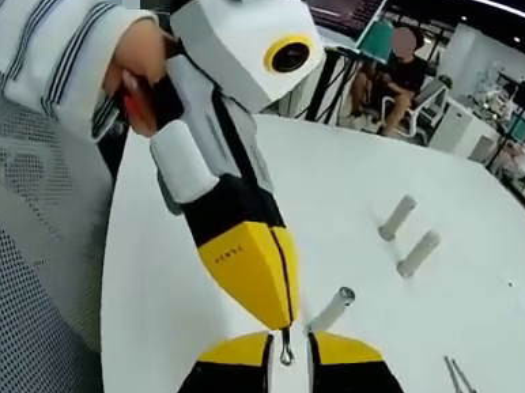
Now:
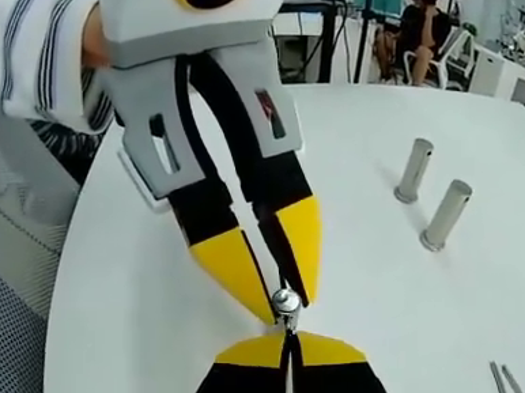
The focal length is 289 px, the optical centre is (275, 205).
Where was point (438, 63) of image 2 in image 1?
[413, 111]
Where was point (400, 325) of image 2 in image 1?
[386, 324]
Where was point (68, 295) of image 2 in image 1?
[123, 282]
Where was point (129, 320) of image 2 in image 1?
[192, 308]
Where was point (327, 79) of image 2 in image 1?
[313, 115]
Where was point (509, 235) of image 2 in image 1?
[458, 274]
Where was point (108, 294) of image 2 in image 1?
[167, 284]
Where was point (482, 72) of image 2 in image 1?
[448, 124]
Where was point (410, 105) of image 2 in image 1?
[394, 158]
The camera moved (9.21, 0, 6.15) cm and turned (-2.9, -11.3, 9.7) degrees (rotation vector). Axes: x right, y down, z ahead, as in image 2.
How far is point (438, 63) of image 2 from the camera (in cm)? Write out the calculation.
In image 1: (413, 111)
Lens distortion: too large to triangulate
Depth by eye ≈ 173.0 cm
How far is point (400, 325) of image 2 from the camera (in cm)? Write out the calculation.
In image 1: (386, 324)
Lens distortion: too large to triangulate
Depth by eye ≈ 17.5 cm
